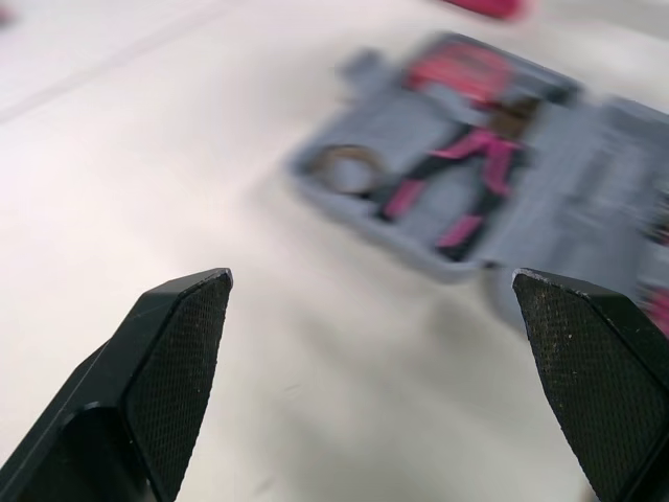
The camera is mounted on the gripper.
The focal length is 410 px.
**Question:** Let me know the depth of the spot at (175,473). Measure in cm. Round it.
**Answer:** The spot at (175,473) sits about 7 centimetres away.

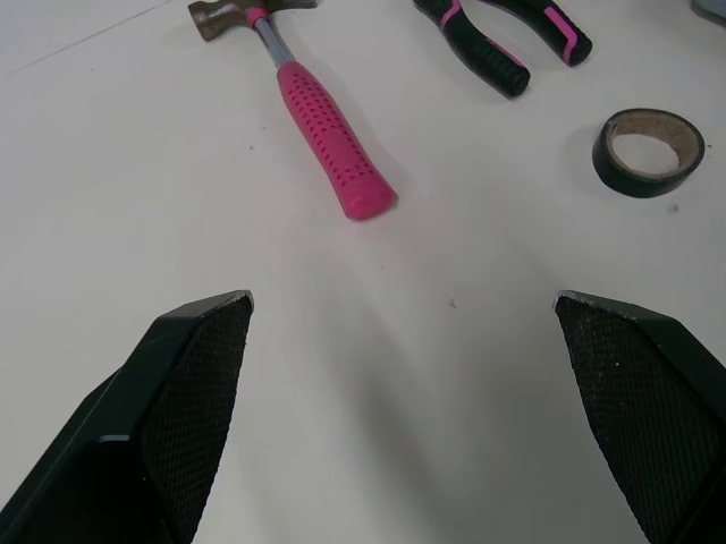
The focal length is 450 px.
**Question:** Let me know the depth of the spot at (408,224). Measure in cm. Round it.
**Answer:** The spot at (408,224) sits about 20 centimetres away.

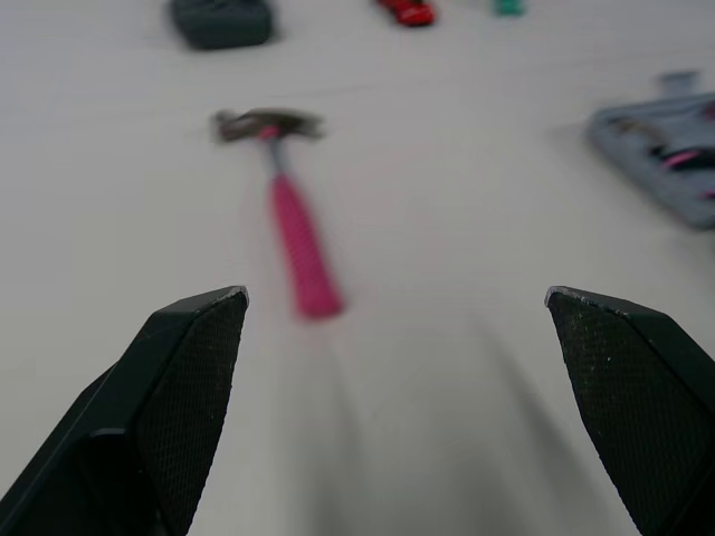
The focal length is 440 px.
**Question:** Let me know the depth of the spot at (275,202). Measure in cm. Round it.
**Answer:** The spot at (275,202) sits about 25 centimetres away.

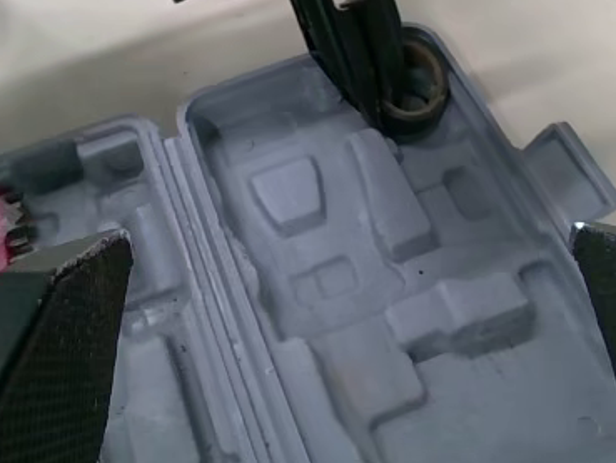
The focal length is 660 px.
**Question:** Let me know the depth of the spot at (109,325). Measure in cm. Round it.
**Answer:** The spot at (109,325) sits about 9 centimetres away.

